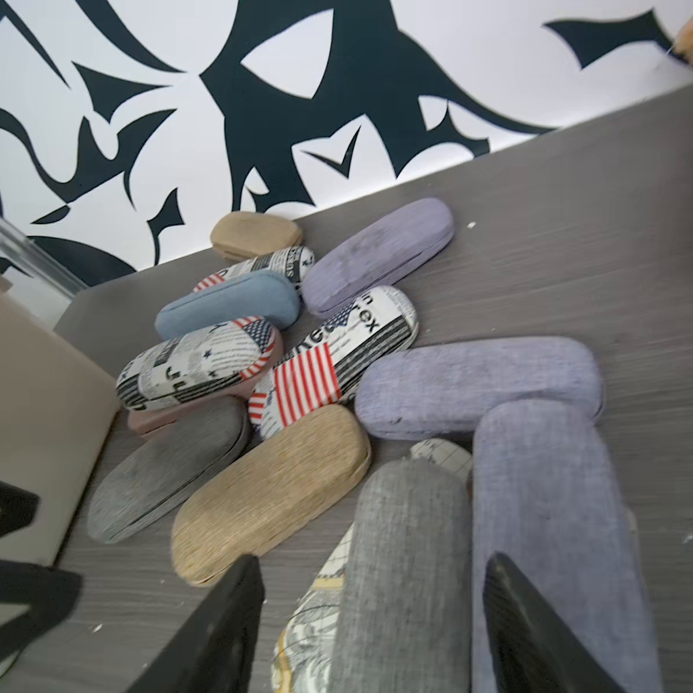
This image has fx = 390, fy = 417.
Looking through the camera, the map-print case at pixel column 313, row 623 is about 20.5 cm away.
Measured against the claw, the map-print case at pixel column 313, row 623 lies left.
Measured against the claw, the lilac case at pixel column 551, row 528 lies right.
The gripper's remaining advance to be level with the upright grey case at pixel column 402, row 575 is 4.7 cm.
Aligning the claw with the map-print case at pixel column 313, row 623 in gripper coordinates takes 3.5 cm left and 12.4 cm down.
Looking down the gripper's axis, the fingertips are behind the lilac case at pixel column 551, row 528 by 4.8 cm.
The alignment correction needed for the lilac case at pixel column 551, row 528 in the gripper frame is 7.0 cm right and 4.3 cm down.
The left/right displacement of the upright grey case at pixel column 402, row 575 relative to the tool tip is 1.0 cm right.
